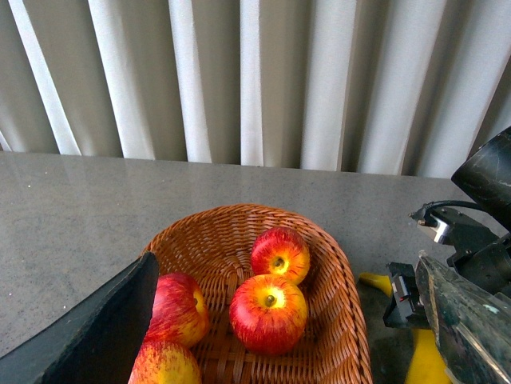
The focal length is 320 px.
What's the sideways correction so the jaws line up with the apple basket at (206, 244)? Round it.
3 in left
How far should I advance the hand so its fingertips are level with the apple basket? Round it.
10 in
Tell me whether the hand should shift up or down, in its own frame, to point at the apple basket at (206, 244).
down
